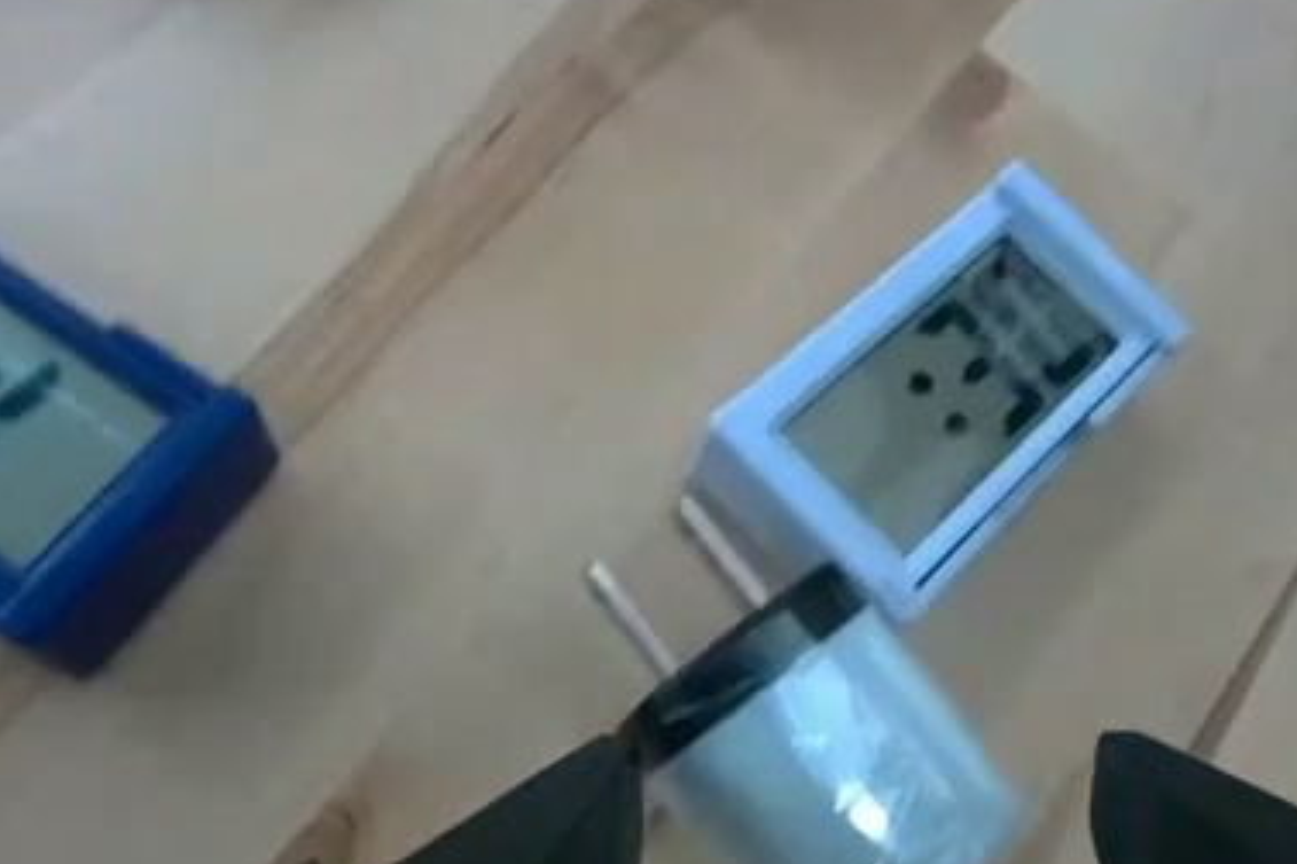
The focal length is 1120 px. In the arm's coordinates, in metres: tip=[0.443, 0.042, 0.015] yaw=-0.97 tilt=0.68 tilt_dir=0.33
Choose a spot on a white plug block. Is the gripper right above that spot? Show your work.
White plug block: at (834, 776)
Spot straight below the gripper: (875, 773)
Gap right in the image: about -0.004 m
Gap up in the image: about -0.001 m
Image right, in the arm's axes = (cos(yaw), sin(yaw)) = (cos(-0.97), sin(-0.97)) = (0.565, -0.825)
Image up, in the arm's axes = (-sin(yaw), cos(yaw)) = (0.825, 0.565)
Move = gap right * image right + gap up * image up = -0.004 * (0.565, -0.825) + (-0.001) * (0.825, 0.565) = (-0.003, 0.003) m
New position = tip + move = (0.443, 0.042) + (-0.003, 0.003) = (0.440, 0.045) m
Distance to move = sqrt((-0.003)^2 + 0.003^2) = 0.004 m
Lined up (within 0.02 m)? 0.004 < 0.02, so yes
